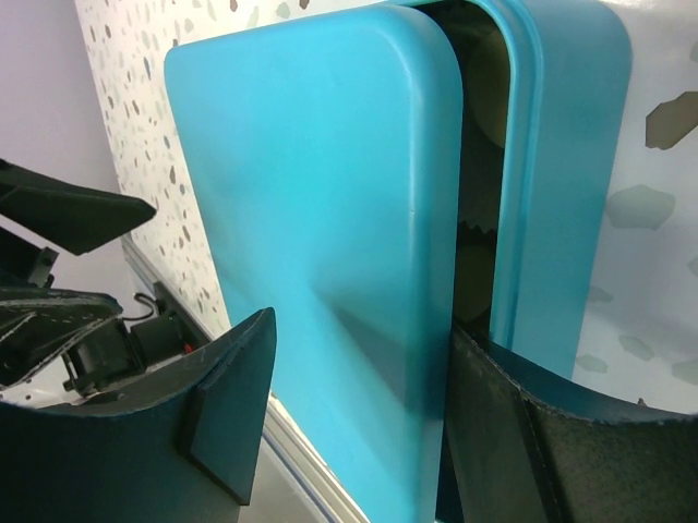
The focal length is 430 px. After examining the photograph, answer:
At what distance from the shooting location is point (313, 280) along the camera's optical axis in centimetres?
15.6

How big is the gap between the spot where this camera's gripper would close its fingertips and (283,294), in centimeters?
4.6

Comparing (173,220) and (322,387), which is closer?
(322,387)

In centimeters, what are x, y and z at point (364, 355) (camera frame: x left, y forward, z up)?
(-0.2, 13.9, -2.8)

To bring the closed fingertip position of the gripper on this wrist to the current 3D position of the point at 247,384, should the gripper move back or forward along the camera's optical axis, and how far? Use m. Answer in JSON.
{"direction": "back", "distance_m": 0.039}

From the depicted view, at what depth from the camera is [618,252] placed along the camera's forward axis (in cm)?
14.2

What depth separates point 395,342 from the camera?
12.2cm

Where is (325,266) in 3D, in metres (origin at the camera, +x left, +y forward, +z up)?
(0.011, 0.144, 0.001)

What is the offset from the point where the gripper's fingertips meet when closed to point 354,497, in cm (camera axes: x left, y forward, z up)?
(0.0, 3.3, -8.0)

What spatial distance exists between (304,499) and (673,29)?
0.483 m

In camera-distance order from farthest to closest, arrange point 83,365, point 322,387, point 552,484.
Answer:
point 83,365 → point 322,387 → point 552,484

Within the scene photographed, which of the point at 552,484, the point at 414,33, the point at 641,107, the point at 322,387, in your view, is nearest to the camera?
the point at 552,484

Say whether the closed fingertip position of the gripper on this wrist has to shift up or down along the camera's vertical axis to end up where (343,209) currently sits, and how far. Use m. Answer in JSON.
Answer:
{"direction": "up", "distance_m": 0.035}

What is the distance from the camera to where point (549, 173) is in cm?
11.0

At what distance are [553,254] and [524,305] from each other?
1.9cm

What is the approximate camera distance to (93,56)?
1.899 feet

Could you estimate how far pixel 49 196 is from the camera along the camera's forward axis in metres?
0.229

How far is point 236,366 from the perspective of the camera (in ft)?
0.330

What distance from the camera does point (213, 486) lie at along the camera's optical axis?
0.282ft

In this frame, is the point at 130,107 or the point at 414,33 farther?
the point at 130,107

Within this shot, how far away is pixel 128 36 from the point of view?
1.461ft

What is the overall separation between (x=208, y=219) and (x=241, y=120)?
91 mm

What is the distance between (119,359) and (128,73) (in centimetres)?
33.9

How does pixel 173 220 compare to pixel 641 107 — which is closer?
pixel 641 107

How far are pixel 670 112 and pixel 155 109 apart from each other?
0.464m

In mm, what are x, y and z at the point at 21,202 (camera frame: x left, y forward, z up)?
(183, 231, 36)

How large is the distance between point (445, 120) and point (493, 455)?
7.1 centimetres
